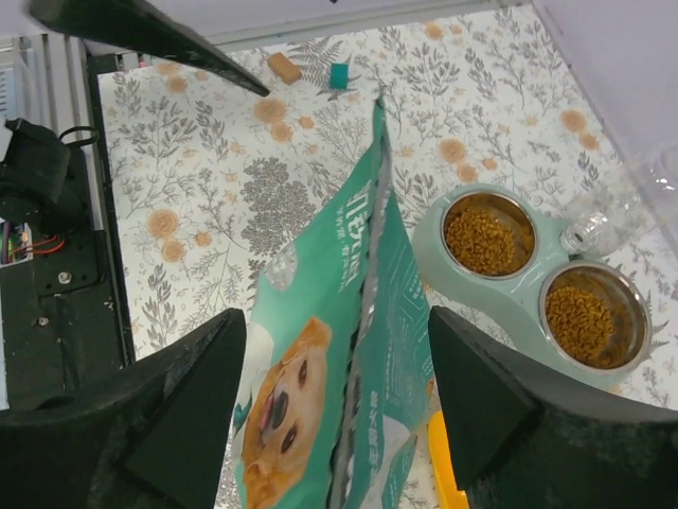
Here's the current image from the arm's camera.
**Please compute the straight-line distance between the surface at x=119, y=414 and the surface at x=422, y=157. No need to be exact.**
0.62 m

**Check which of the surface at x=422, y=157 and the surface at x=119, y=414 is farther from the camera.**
the surface at x=422, y=157

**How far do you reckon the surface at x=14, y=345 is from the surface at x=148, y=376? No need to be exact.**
0.54 m

